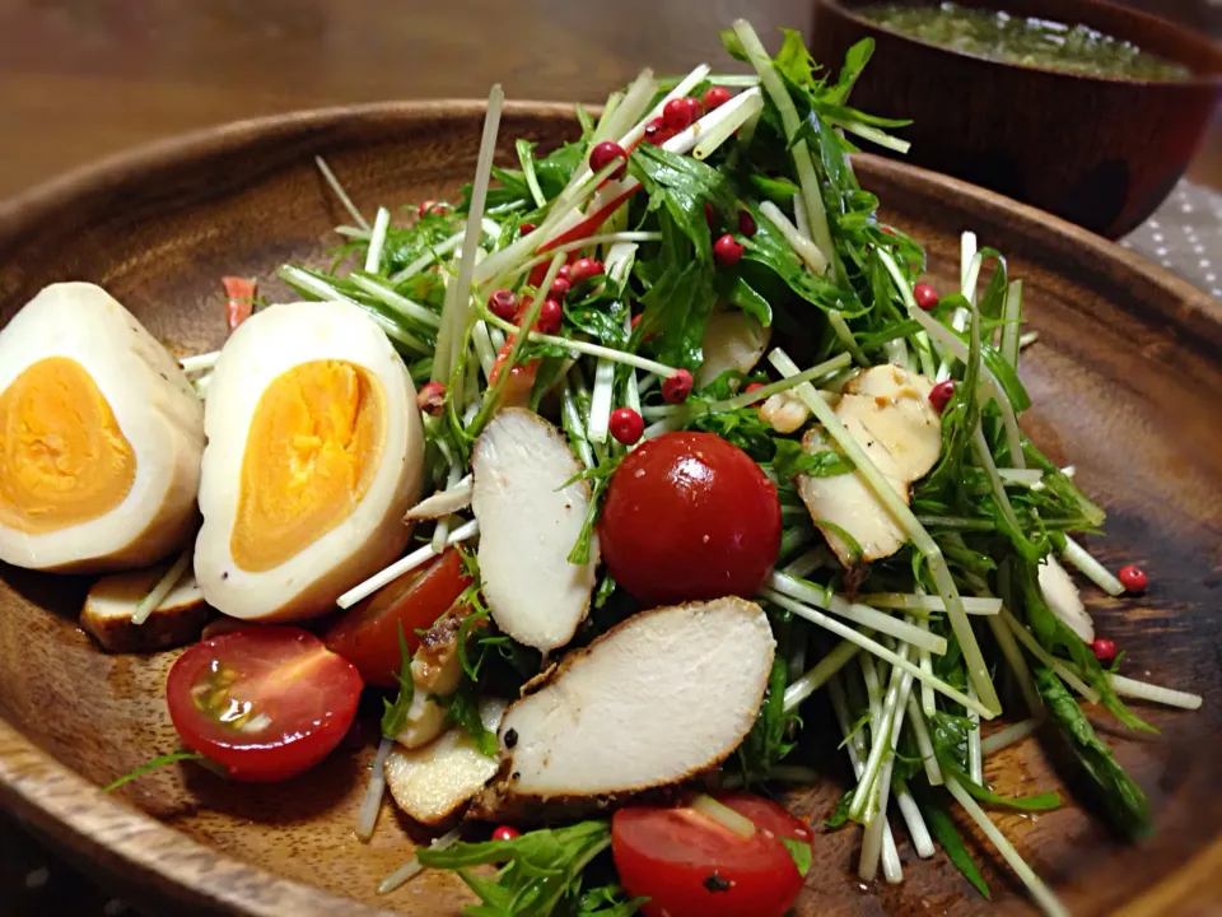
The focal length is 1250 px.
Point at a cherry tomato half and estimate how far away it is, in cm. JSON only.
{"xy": [262, 701], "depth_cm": 18.5}
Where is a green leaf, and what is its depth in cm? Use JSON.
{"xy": [1096, 759], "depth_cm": 19.3}
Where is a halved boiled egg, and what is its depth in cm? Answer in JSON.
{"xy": [304, 462], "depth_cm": 20.1}
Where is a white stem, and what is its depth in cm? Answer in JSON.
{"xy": [909, 527], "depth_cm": 19.3}
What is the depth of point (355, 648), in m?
0.20
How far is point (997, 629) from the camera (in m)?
0.21
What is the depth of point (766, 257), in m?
0.21
